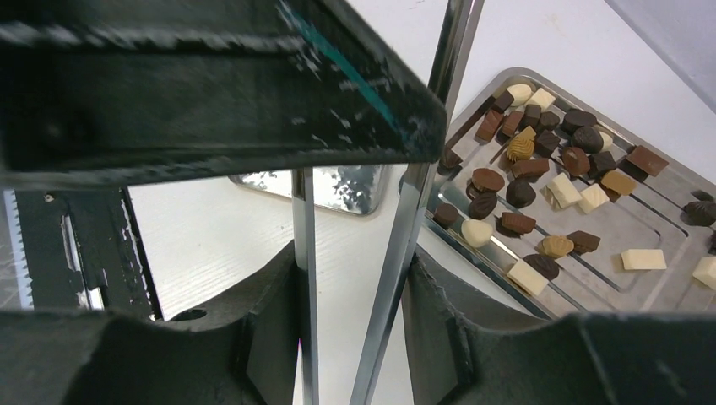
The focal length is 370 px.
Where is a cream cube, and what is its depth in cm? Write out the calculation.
Position in the image: (704, 273)
Endpoints: (704, 256), (704, 283)
Apparent size = 283 - 256 = 27 px
Actual size ≈ 2.9 cm
Depth = focal length · actual size / apparent size = 370 · 2.9 / 27 = 39.7 cm
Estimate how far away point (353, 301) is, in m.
0.39
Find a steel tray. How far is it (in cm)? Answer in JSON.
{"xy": [637, 223], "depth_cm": 40.7}
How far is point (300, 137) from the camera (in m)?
0.07
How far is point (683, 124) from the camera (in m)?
0.45
